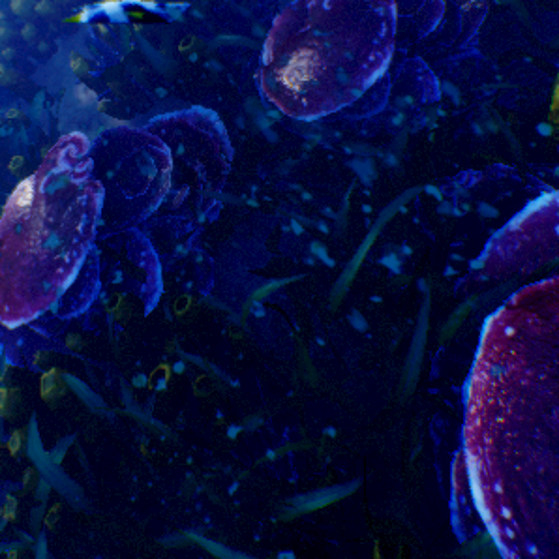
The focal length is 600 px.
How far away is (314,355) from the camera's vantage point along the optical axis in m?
3.30

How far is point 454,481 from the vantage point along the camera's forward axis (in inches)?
102

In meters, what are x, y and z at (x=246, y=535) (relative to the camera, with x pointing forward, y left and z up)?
(2.64, 0.17, -0.97)

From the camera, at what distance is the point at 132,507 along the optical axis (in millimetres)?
2908

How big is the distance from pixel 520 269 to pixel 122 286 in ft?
6.39

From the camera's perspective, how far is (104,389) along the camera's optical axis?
3.22m

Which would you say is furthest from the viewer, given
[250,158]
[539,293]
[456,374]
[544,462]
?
[250,158]

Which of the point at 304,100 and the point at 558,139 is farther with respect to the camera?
the point at 304,100

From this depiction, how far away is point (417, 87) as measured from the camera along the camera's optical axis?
11.0 feet

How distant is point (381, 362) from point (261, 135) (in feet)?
5.66

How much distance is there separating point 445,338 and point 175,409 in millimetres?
1382

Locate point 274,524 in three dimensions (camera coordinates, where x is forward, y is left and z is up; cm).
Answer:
(248, 5, -86)

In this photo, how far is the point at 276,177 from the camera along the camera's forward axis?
12.0ft

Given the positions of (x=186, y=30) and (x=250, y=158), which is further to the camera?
(x=186, y=30)

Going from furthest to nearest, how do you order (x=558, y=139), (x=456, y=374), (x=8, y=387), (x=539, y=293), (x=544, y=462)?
(x=8, y=387), (x=558, y=139), (x=456, y=374), (x=539, y=293), (x=544, y=462)

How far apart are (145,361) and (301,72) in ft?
6.06

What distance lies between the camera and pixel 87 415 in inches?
124

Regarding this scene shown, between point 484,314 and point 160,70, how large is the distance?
2.25 meters

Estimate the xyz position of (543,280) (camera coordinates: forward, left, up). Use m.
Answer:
(2.42, -0.90, 0.03)

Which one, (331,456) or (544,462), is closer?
(544,462)

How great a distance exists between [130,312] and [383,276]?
1328mm

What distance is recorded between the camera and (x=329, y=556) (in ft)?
9.04

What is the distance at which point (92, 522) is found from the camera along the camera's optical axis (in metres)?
2.18
